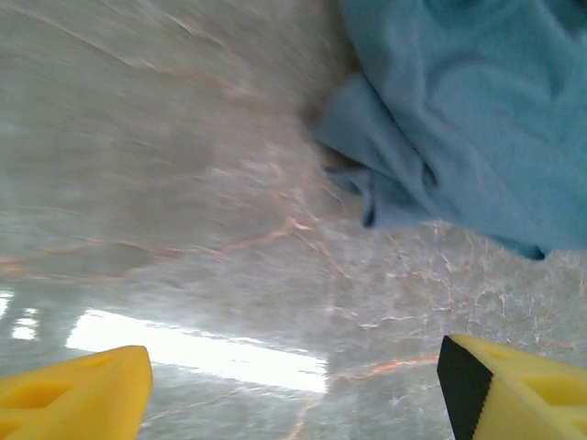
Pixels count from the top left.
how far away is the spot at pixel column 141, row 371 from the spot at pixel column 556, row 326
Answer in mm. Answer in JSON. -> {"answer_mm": 275}
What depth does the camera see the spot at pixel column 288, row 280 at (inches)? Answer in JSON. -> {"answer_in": 7.3}
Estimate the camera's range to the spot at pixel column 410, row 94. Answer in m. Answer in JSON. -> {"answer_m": 0.152}
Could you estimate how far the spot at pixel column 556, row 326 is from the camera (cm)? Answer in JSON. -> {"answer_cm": 24.7}
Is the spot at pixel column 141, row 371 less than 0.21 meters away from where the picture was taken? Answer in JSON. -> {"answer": true}
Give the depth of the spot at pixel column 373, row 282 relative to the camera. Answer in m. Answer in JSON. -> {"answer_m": 0.199}
